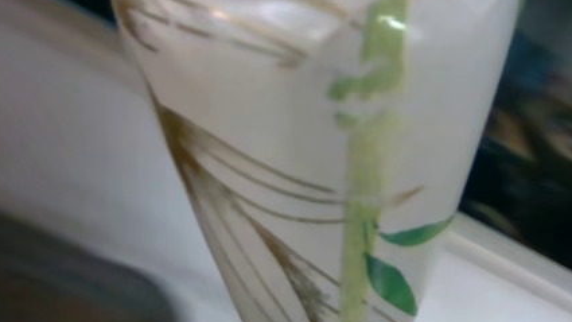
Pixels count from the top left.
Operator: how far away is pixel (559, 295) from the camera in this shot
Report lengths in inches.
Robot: About 20.3 in.
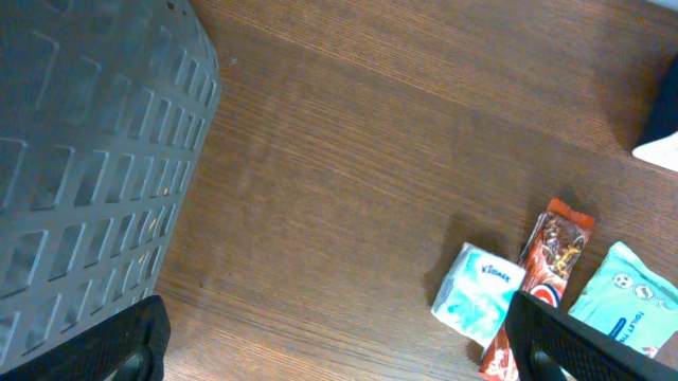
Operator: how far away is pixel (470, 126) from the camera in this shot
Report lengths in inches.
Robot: About 12.8 in.
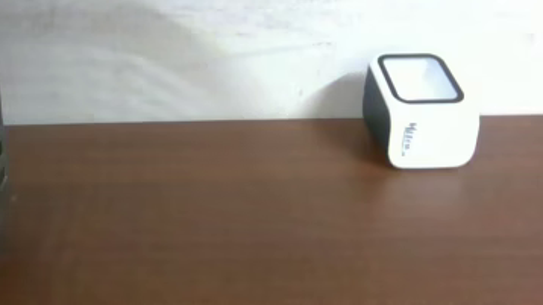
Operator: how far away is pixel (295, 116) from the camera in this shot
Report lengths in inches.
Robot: About 25.6 in.
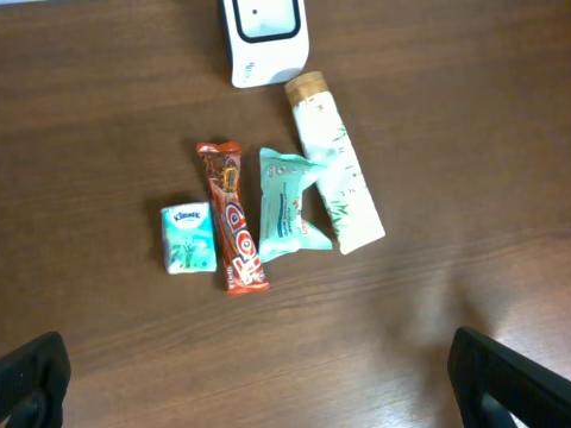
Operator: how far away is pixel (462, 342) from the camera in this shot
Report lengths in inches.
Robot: About 3.6 in.
